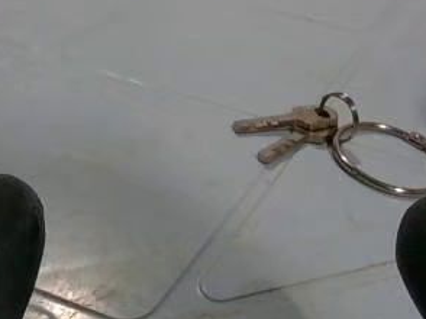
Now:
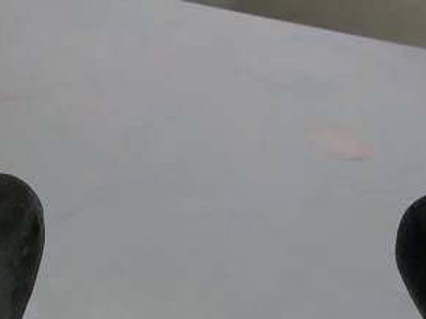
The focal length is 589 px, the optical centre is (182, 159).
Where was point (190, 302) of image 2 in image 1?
[40, 11]
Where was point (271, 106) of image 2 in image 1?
out of view
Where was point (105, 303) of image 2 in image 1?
out of view
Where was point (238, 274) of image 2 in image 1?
out of view
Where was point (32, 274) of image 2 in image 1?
on the gripper
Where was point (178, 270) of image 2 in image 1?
out of view
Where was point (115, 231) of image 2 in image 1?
out of view
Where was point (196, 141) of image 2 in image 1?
out of view
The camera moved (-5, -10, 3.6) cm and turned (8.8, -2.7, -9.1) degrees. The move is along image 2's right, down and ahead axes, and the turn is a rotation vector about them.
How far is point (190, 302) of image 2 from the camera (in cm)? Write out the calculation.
In image 1: (40, 11)
Lens distortion: small
With the camera's turn undone = (40, 11) rotated by (-8.8, 2.7, 9.1) degrees = (90, 87)
Disparity in y = 87 - 302 = -215 px
Pixels from centre = 87 - 159 = -72 px
Depth = (focal length × move down - pixels from centre × move ahead) / disparity = (589 × (-10) - (-72) × 3.6) / (-215) = (-5890 - (-259.2)) / (-215) = -5630.8 / (-215) = 26.2 cm
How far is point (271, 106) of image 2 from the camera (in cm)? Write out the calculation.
In image 1: out of view, so can't triangulate
Estimated depth ≈ 50.2 cm
